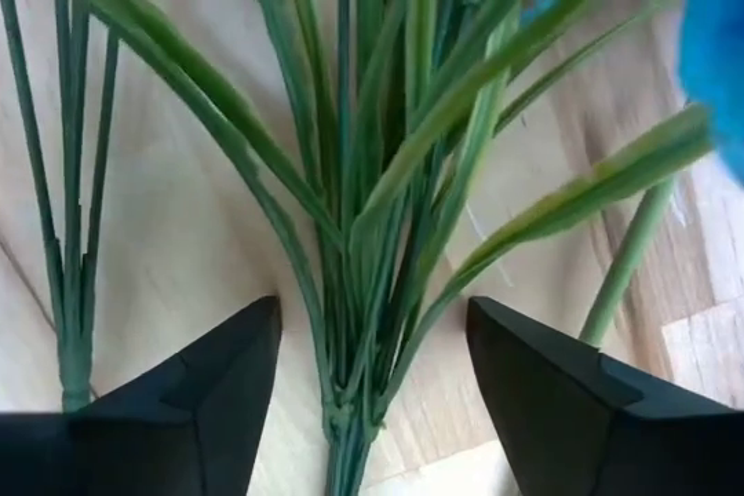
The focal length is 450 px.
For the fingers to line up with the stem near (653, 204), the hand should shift 0.06 m right.
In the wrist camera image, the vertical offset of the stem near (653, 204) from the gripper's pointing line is 0.03 m up.
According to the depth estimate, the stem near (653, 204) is 0.10 m from the camera.
